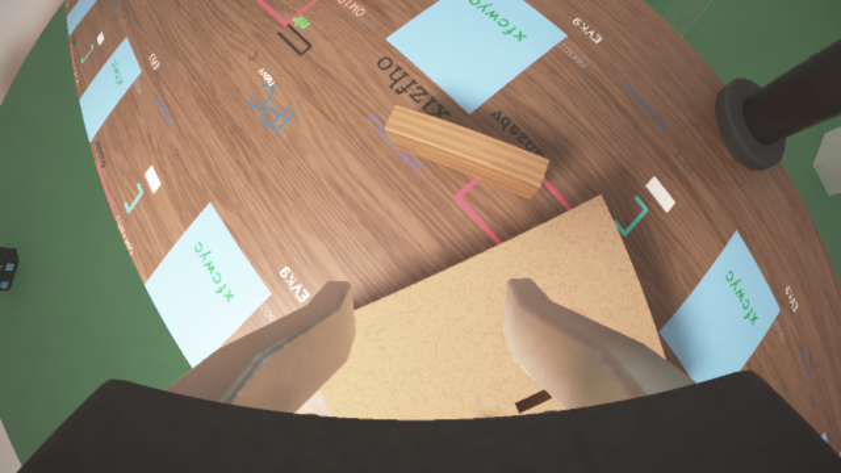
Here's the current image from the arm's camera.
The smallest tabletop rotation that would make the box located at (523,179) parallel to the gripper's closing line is 23 degrees.
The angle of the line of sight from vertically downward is 8 degrees.
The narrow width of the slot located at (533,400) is 0.8 cm.
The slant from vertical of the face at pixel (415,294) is 90 degrees.
